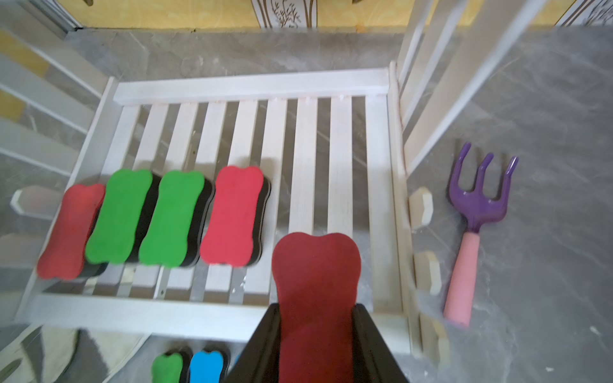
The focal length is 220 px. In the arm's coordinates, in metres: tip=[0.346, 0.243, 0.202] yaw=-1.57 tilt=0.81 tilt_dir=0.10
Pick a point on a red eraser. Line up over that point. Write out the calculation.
Red eraser: at (230, 245)
Spot straight below the gripper: (314, 315)
Gap right in the picture ≈ -0.063 m
Gap up in the picture ≈ 0.033 m
Picture right, in the arm's axes = (cos(yaw), sin(yaw)) = (cos(-1.57), sin(-1.57)) = (0.001, -1.000)
Picture up, in the arm's axes = (-sin(yaw), cos(yaw)) = (1.000, 0.001)
Move = gap right × picture right + gap up × picture up = -0.063 × (0.001, -1.000) + 0.033 × (1.000, 0.001) = (0.033, 0.063) m
New position = tip + move = (0.346, 0.243) + (0.033, 0.063) = (0.379, 0.306) m
Length of the move = √(0.033² + 0.063²) = 0.071 m
Lined up before moving (within 0.02 m)? 0.071 ≥ 0.02, so no
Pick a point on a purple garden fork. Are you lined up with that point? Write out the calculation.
Purple garden fork: at (482, 210)
Spot straight below the gripper: (314, 315)
Gap right in the picture ≈ 0.201 m
Gap up in the picture ≈ 0.091 m
Picture right, in the arm's axes = (cos(yaw), sin(yaw)) = (cos(-1.57), sin(-1.57)) = (0.001, -1.000)
Picture up, in the arm's axes = (-sin(yaw), cos(yaw)) = (1.000, 0.001)
Move = gap right × picture right + gap up × picture up = 0.201 × (0.001, -1.000) + 0.091 × (1.000, 0.001) = (0.091, -0.201) m
New position = tip + move = (0.346, 0.243) + (0.091, -0.201) = (0.437, 0.042) m
Length of the move = √(0.091² + (-0.201)²) = 0.221 m
Lined up (within 0.02 m)? 0.221 ≥ 0.02, so no
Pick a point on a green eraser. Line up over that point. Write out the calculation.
Green eraser: at (169, 248)
Spot straight below the gripper: (314, 315)
Gap right in the picture ≈ -0.111 m
Gap up in the picture ≈ 0.032 m
Picture right, in the arm's axes = (cos(yaw), sin(yaw)) = (cos(-1.57), sin(-1.57)) = (0.001, -1.000)
Picture up, in the arm's axes = (-sin(yaw), cos(yaw)) = (1.000, 0.001)
Move = gap right × picture right + gap up × picture up = -0.111 × (0.001, -1.000) + 0.032 × (1.000, 0.001) = (0.032, 0.111) m
New position = tip + move = (0.346, 0.243) + (0.032, 0.111) = (0.378, 0.354) m
Length of the move = √(0.032² + 0.111²) = 0.116 m
Lined up before moving (within 0.02 m)? 0.116 ≥ 0.02, so no
